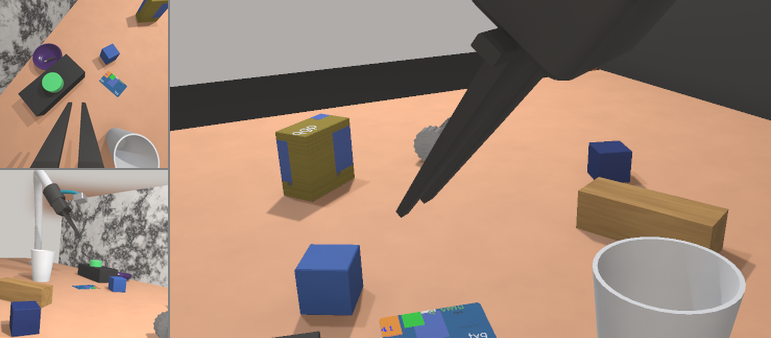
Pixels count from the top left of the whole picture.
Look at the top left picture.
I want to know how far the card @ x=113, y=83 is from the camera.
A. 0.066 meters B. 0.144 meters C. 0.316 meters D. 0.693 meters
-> C
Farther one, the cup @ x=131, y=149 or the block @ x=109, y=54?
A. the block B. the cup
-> A
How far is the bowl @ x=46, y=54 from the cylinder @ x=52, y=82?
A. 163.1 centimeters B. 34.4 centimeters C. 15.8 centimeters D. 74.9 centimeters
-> C
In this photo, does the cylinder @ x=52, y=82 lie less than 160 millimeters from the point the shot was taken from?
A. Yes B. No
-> B
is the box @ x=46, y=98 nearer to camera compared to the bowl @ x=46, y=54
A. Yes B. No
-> A
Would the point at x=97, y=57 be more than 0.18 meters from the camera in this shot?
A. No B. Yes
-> B
